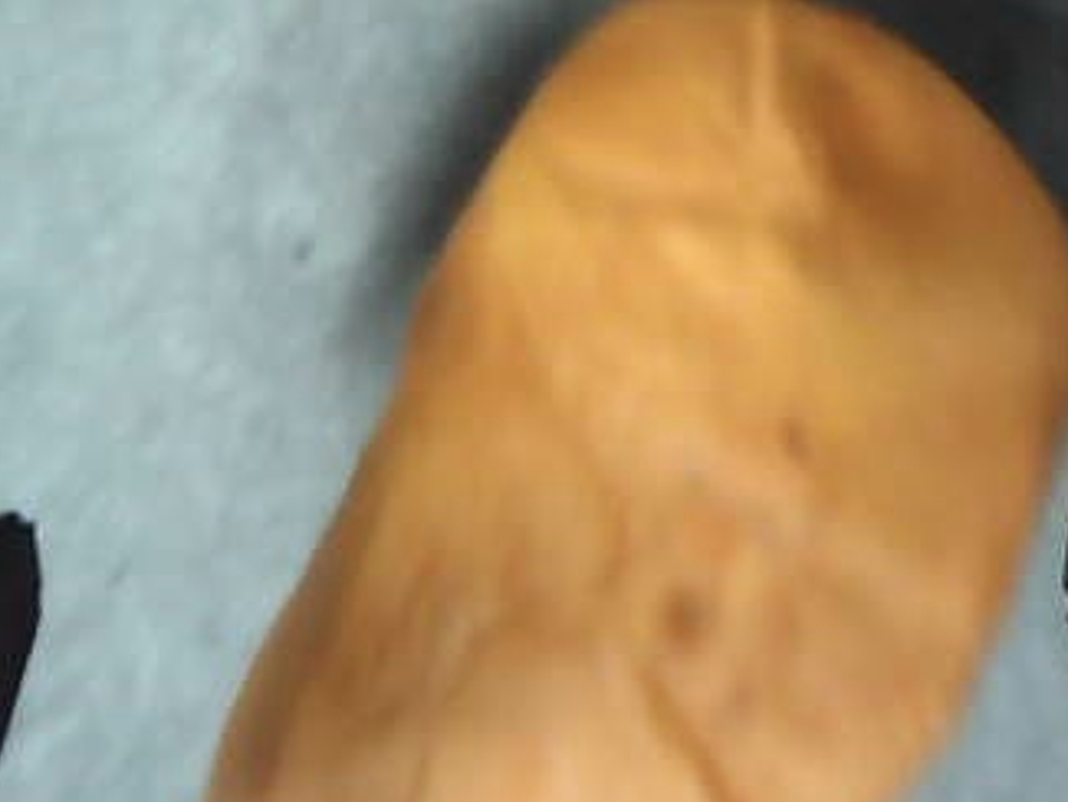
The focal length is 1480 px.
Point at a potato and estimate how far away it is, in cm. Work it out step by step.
Location: (639, 619)
Edge pixels: (382, 422), (968, 688)
Size in pixels = sqrt((968 - 382)**2 + (688 - 422)**2) = 644 px
Real size ~ 4.7 cm
Depth = focal length * real size / size in pixels = 1480 * 4.7 / 644 = 10.8 cm
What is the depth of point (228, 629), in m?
0.162
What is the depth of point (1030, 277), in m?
0.105
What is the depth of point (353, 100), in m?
0.147
